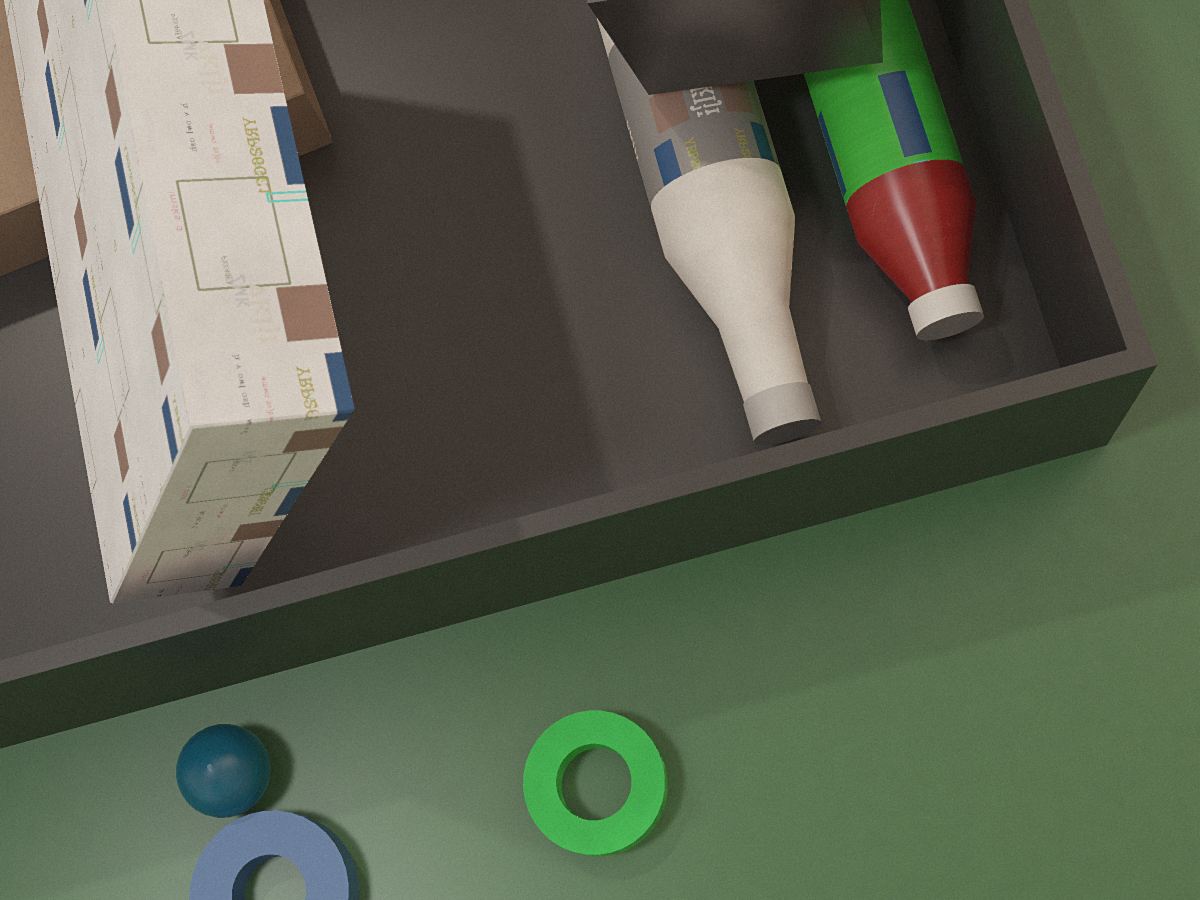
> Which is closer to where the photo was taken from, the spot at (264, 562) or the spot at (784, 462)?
spot at (784, 462)
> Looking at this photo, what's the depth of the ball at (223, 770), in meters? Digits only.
0.785
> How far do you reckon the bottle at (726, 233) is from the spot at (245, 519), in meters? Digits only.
0.244
